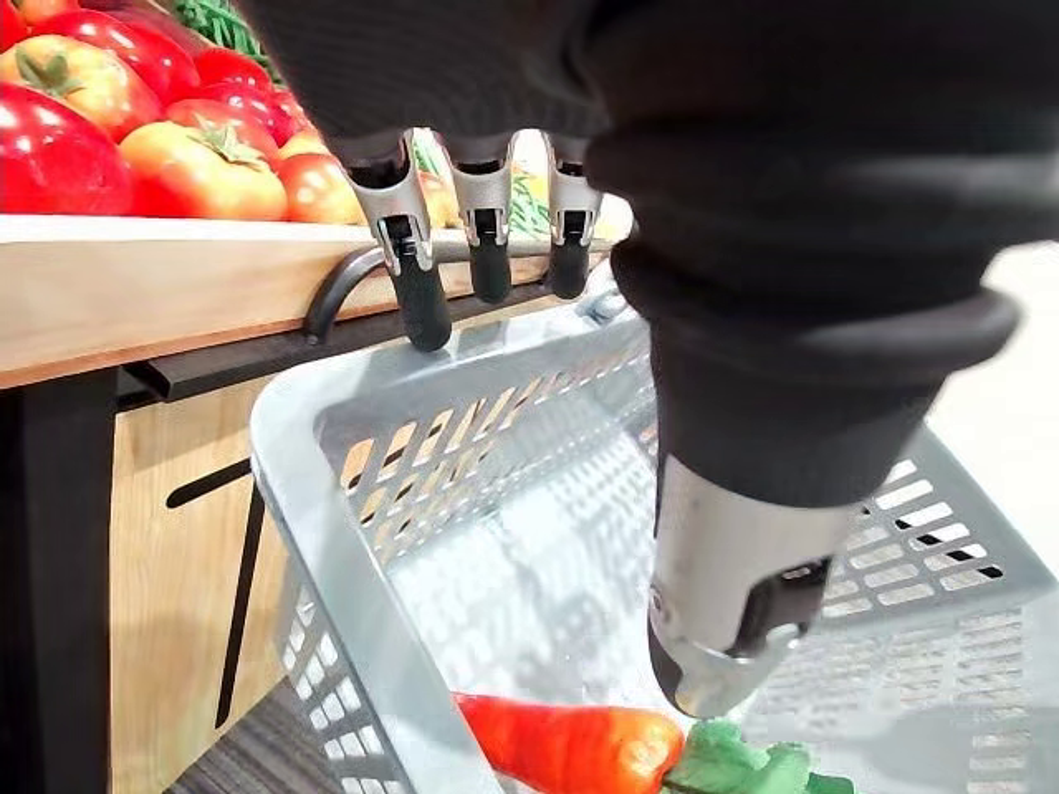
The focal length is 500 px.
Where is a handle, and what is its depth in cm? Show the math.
Pixel: (421, 296)
Endpoints: (410, 256), (434, 350)
Apparent span = sqrt((434 - 410)^2 + (350 - 256)^2) = 97 px
Actual span ≈ 2.9 cm
Distance = focal length * actual span / apparent span = 500 * 2.9 / 97 = 14.9 cm
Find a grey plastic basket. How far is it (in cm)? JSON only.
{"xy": [508, 516], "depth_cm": 34.4}
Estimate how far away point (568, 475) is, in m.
0.39
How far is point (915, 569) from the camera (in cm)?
31.5
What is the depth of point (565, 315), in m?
0.20
